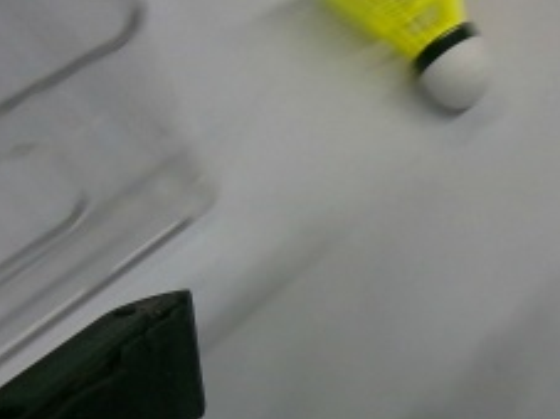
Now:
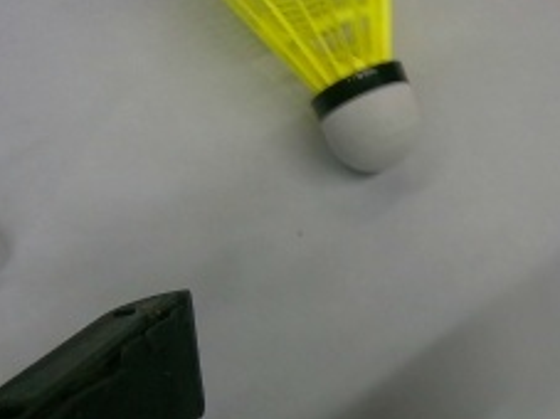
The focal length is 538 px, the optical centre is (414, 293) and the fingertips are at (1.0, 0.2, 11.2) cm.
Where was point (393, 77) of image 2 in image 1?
[467, 34]
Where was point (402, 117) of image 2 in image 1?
[478, 61]
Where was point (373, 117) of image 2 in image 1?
[458, 62]
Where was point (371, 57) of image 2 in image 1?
[448, 24]
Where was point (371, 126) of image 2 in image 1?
[457, 69]
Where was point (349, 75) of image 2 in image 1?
[435, 39]
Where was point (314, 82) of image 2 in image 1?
[412, 52]
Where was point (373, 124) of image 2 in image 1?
[459, 67]
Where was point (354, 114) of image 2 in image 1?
[443, 63]
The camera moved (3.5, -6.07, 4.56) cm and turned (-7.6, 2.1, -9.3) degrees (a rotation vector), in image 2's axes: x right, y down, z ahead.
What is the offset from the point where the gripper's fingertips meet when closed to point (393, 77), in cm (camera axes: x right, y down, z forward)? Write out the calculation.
Same point in image 1: (467, 34)
Lens distortion: small
Corrected for the turn = (467, 34) rotated by (7.6, -2.1, 9.3) degrees = (501, -47)
Disparity in y = -47 − 77 = -124 px
Pixels from centre = -47 − 293 = -340 px
Depth = (focal length × move down − pixels from centre × move ahead) / disparity = (538 × (-6.07) − (-340) × 4.56) / (-124) = (-3265.66 − (-1550.4)) / (-124) = -1715.26 / (-124) = 13.8 cm
Right of the camera = (x − centre x) × depth / focal length = (393 − 414) × 13.8 / 538 = -0.5 cm
Down from the camera = (y − centre y) × depth / focal length = (77 − 293) × 13.8 / 538 = -5.5 cm
Offset = (right, down, depth) − fingertips = (-0.5, -5.5, 13.8) − (1.0, 0.2, 11.2) = (-1.5, -5.7, 2.6) cm
Between the fingers? no
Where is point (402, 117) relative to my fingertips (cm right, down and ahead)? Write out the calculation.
Same point in image 1: (478, 61)
Lens distortion: small
Corrected for the turn = (478, 61) rotated by (7.6, -2.1, 9.3) degrees = (507, -14)
Disparity in y = -14 − 117 = -131 px
Pixels from centre = -14 − 293 = -307 px
Depth = (focal length × move down − pixels from centre × move ahead) / disparity = (538 × (-6.07) − (-307) × 4.56) / (-131) = (-3265.66 − (-1399.92)) / (-131) = -1865.74 / (-131) = 14.2 cm
Right of the camera = (x − centre x) × depth / focal length = (402 − 414) × 14.2 / 538 = -0.3 cm
Down from the camera = (y − centre y) × depth / focal length = (117 − 293) × 14.2 / 538 = -4.6 cm
Offset = (right, down, depth) − fingertips = (-0.3, -4.6, 14.2) − (1.0, 0.2, 11.2) = (-1.3, -4.8, 3.0) cm
Between the fingers? no
